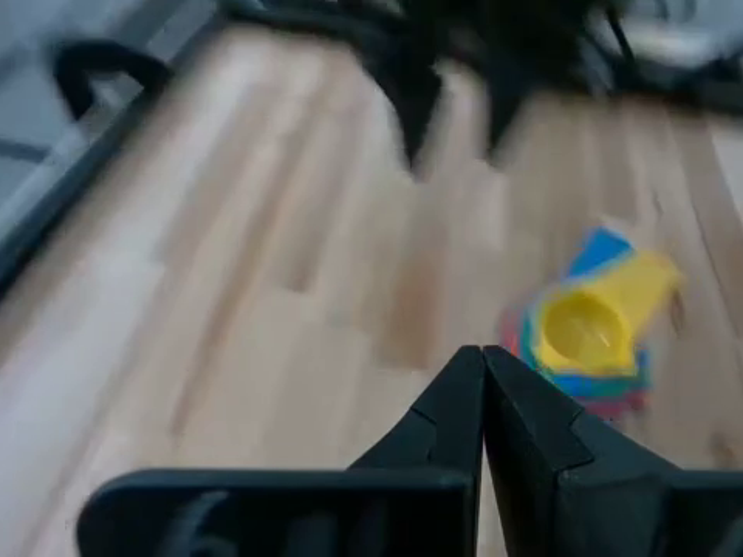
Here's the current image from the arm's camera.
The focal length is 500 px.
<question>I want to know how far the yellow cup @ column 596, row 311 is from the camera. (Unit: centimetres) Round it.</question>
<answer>Looks like 28cm.</answer>
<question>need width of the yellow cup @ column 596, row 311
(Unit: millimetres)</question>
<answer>Probably around 52mm.</answer>
